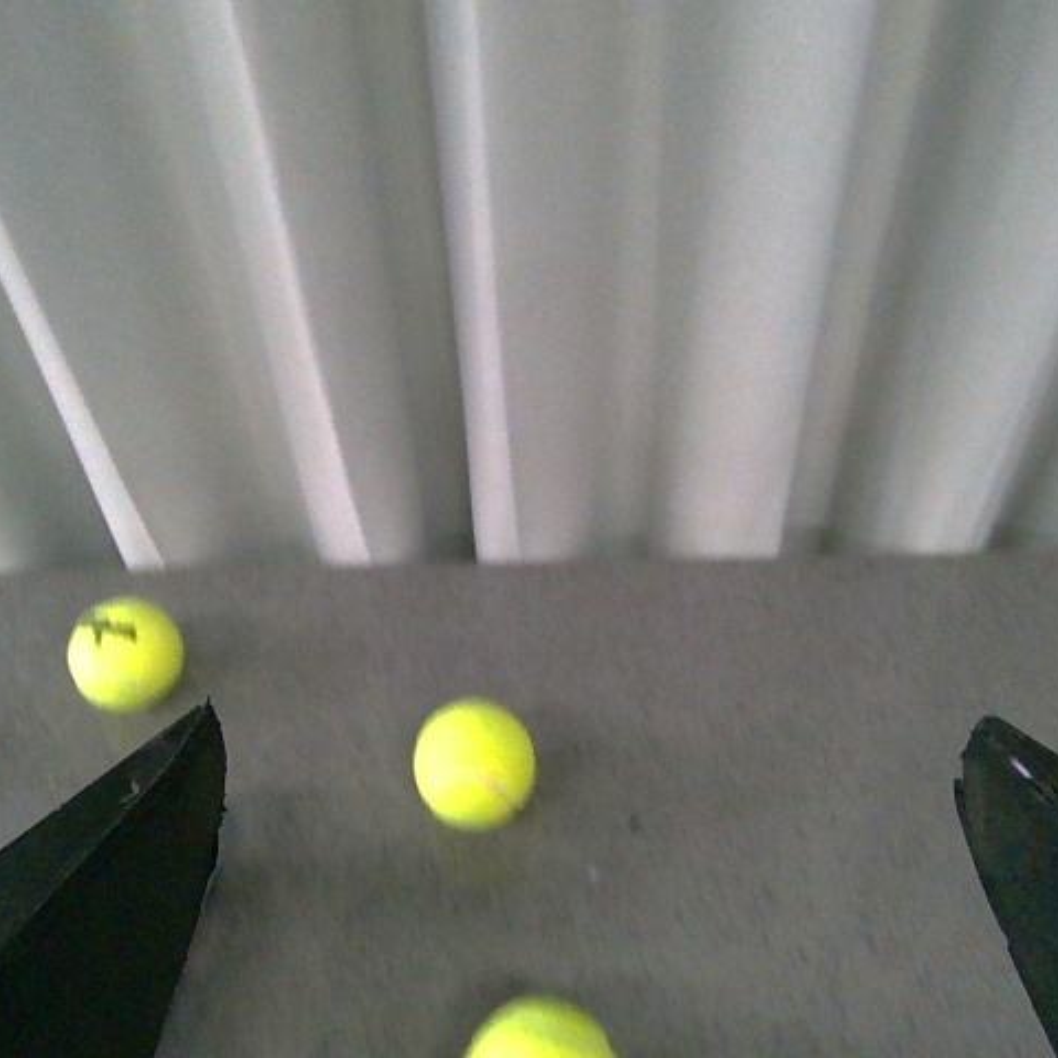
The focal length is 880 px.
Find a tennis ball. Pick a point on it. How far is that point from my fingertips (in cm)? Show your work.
Where the fingertips would meet: at (576, 737), depth ≈ 10.0 cm
Tennis ball: at (126, 644), depth ≈ 54.0 cm
Ahead = object depth - fingertip depth = 54.0 - 10.0 = 44.0 cm
Right of the fingertips ≈ -24.3 cm
Down from the fingertips ≈ 4.2 cm
Straight-line distance = √(ahead² + right² + down²) = √(44.0² + (-24.3)² + 4.2²) = 50.4 cm
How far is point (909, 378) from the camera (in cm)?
59.9
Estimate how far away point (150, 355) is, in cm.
58.1
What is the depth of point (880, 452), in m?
0.641
